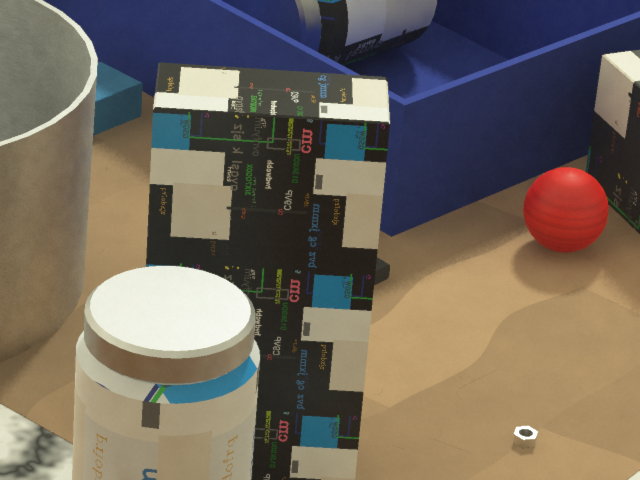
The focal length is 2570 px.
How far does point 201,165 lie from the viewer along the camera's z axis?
1026mm

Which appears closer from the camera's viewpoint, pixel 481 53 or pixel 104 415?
pixel 104 415

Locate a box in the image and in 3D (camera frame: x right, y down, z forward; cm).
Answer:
[281, 236], at (-1.6, -0.1, 104.2)

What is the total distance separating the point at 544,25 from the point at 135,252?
312mm

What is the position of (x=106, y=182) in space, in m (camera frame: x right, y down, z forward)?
(-0.110, -0.030, 1.328)

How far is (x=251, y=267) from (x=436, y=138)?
0.871ft

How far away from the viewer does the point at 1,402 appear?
1.15 m

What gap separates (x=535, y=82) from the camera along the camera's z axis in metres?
1.33

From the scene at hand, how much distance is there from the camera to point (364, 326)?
1.06 m

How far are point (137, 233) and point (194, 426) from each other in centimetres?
34.6

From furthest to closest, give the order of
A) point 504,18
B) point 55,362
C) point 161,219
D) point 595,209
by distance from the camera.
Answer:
1. point 504,18
2. point 595,209
3. point 55,362
4. point 161,219

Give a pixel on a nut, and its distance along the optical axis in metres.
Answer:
(525, 437), 1.145 metres

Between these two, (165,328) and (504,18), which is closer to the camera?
(165,328)

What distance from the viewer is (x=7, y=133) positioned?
1.29 m

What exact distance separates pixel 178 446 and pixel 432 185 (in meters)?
0.39

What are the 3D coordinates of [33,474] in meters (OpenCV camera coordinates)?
(-0.123, 0.101, 1.103)

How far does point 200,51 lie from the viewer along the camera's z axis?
1.37 meters

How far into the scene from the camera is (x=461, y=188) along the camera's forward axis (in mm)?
1326

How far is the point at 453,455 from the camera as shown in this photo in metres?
1.14
